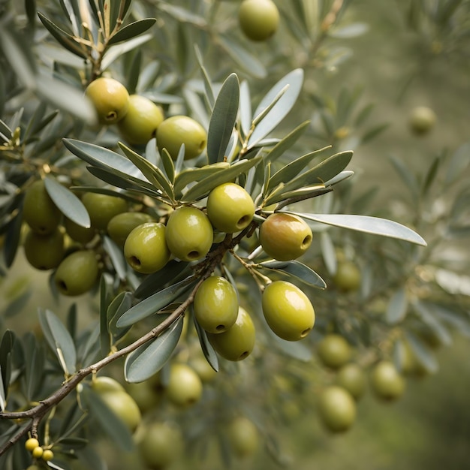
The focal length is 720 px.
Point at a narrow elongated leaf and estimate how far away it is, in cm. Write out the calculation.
Pixel: (367, 226)
Edge pixels: (286, 211), (426, 242)
Apparent span = √((426 − 286)² + (242 − 211)²) = 143 px
Real span ≈ 5.0 cm
Distance = focal length × real span ÷ apparent span = 720 × 5.0 ÷ 143 = 25.2 cm
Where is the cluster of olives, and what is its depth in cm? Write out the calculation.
Pixel: (145, 119)
Edge pixels: (86, 88), (203, 149)
Apparent span = √((203 − 86)² + (149 − 88)²) = 132 px
Real span ≈ 5.4 cm
Distance = focal length × real span ÷ apparent span = 720 × 5.4 ÷ 132 = 29.5 cm
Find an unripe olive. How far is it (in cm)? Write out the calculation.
Pixel: (287, 310)
Edge pixels: (271, 282), (304, 337)
Apparent span = √((304 − 271)² + (337 − 282)²) = 64 px
Real span ≈ 2.4 cm
Distance = focal length × real span ÷ apparent span = 720 × 2.4 ÷ 64 = 27.0 cm
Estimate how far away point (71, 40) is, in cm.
29.7
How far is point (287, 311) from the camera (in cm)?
26.6
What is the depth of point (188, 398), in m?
0.384
